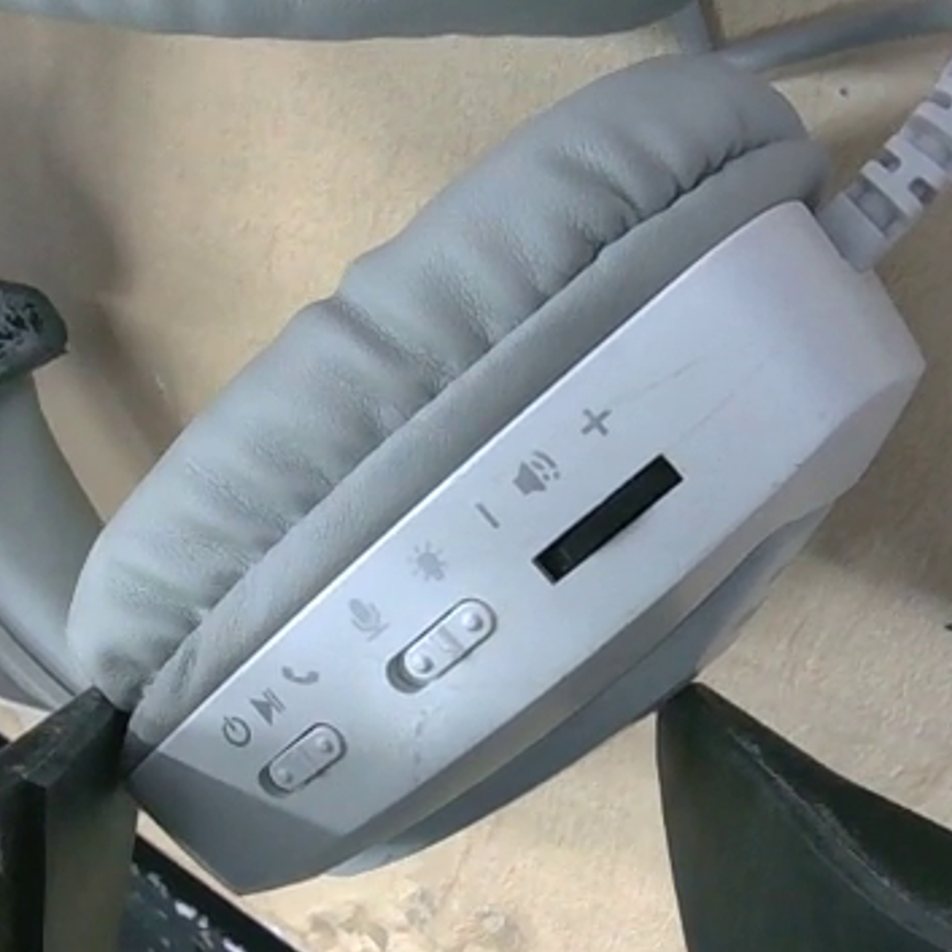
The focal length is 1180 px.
Project the centers of the padded ear cup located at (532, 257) and the pale mint headset onto the image's horizontal axis. Which end of the resulting interval, right or left, comes from the pale mint headset?

Left.

Pushing the padded ear cup over toward the pale mint headset: left or right, camera view?

Left.

